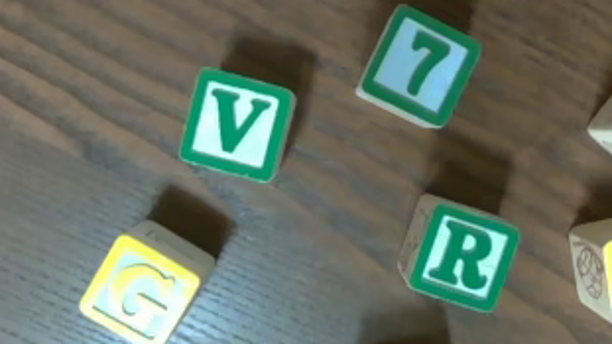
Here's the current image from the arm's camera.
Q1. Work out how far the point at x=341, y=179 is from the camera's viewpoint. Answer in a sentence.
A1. The point at x=341, y=179 sits 23.2 centimeters from the camera.

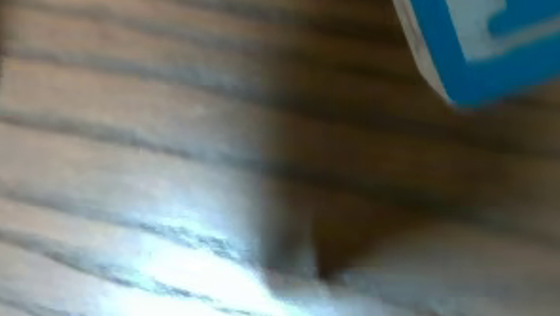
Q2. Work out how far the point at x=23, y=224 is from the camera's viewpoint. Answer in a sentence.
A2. The point at x=23, y=224 sits 11.5 centimeters from the camera.

